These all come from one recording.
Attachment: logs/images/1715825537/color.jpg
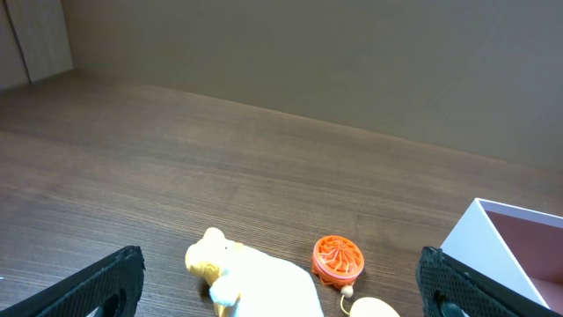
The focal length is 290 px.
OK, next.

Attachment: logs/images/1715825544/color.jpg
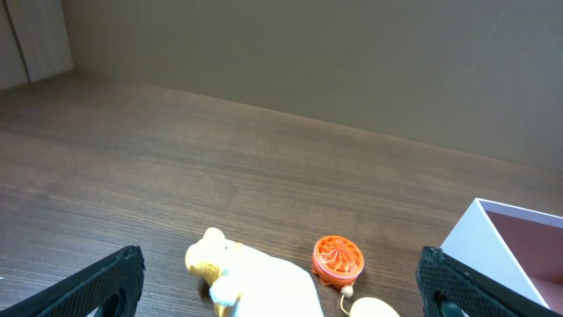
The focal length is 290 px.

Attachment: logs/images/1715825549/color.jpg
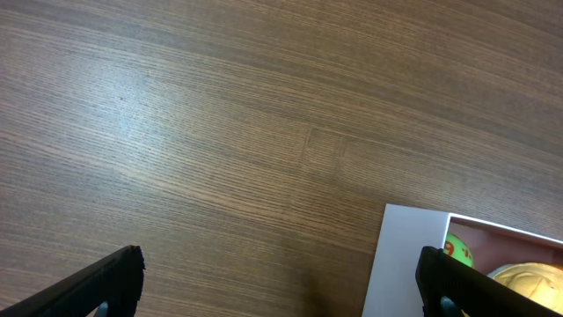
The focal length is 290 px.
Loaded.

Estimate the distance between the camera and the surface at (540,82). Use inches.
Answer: 12.4 in
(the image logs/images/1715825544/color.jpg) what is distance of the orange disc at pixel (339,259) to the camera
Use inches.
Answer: 11.2 in
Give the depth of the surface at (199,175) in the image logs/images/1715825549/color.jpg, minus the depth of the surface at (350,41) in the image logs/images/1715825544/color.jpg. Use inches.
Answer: -10.5 in
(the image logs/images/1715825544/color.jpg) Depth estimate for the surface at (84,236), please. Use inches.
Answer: 11.3 in
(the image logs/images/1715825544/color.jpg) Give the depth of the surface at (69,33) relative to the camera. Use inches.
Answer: 23.8 in
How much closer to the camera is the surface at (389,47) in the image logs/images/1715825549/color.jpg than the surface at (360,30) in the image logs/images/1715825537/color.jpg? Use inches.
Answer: 8.7 in
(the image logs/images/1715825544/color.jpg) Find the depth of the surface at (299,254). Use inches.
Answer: 12.3 in
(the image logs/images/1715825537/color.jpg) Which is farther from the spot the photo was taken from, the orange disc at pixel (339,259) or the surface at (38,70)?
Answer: the surface at (38,70)
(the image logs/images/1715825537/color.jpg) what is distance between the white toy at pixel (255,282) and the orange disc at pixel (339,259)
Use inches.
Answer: 4.5 in
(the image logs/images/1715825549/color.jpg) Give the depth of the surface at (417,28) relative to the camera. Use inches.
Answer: 12.1 in
